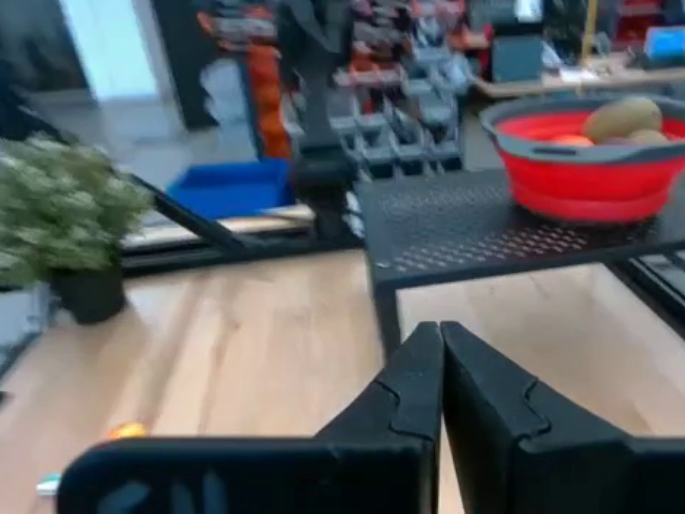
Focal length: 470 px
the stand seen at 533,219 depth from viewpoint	0.41 m
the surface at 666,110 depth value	0.42 m
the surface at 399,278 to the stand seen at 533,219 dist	0.15 m
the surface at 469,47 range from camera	2.20 m
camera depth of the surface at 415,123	2.31 m
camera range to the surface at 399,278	0.36 m
